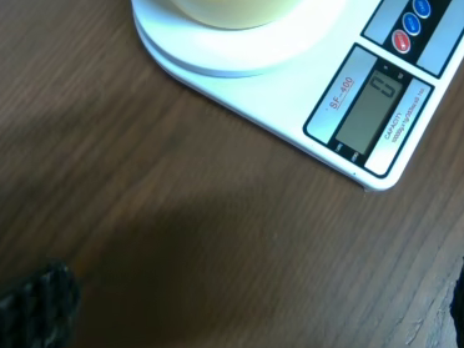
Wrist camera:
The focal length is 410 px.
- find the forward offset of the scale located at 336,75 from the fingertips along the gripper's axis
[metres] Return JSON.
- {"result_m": 0.168}
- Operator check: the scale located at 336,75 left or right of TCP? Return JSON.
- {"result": "right"}
